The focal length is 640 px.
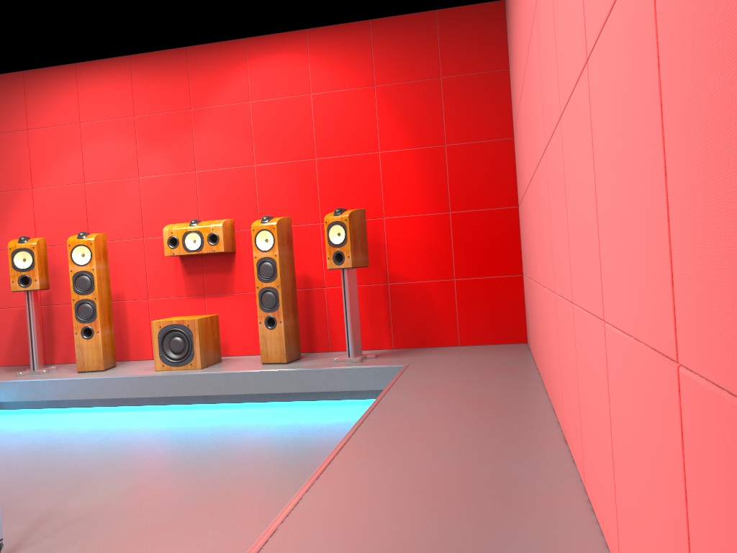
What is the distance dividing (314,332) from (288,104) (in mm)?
1785

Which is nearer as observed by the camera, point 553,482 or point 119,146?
point 553,482

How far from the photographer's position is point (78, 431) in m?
3.94

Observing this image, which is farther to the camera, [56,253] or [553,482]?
[56,253]

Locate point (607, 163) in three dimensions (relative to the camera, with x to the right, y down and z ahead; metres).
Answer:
(0.40, -0.19, 1.08)

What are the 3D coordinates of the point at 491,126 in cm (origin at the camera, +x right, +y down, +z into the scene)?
(90, -110, 467)

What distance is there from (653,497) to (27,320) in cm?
498

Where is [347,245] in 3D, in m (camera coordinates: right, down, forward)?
(-0.14, -0.21, 4.31)

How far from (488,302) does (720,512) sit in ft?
13.5

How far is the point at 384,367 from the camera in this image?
407cm

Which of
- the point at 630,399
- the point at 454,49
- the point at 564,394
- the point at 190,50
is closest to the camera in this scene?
the point at 630,399

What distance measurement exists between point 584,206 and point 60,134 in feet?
16.8

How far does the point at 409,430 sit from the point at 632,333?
62.7 inches

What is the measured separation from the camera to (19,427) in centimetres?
418

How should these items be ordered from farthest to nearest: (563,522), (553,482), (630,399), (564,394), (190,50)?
(190,50) > (564,394) > (553,482) > (563,522) > (630,399)

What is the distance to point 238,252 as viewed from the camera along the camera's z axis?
5.08 m

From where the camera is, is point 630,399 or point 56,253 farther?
point 56,253

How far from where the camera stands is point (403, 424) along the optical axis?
8.37ft

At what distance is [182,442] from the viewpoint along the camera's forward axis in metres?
3.50

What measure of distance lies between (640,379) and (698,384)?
0.29m

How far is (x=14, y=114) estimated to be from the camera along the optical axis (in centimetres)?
543

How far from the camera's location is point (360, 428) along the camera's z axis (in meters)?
2.53

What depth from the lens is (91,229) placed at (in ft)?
17.5
